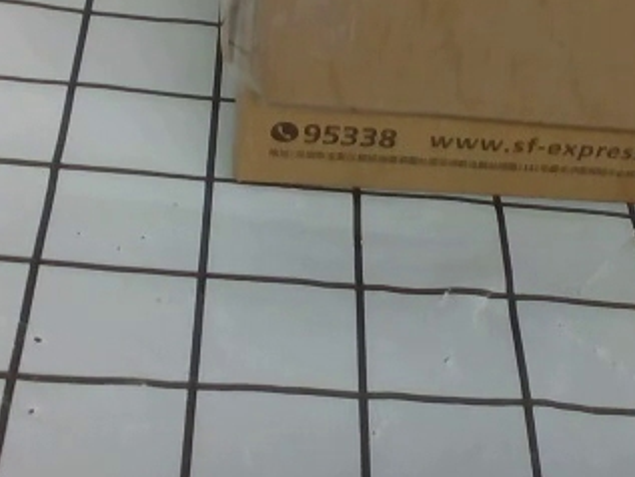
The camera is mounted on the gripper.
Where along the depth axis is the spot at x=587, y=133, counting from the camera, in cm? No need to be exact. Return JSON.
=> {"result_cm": 39}
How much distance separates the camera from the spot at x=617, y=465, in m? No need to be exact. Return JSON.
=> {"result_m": 0.35}
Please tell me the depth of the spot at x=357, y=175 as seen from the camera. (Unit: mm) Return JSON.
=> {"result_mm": 401}
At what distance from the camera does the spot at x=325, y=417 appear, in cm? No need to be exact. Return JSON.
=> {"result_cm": 35}
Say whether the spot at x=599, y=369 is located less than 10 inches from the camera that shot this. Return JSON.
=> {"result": false}
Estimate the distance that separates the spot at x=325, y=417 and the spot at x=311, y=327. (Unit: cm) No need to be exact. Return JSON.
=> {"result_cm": 3}
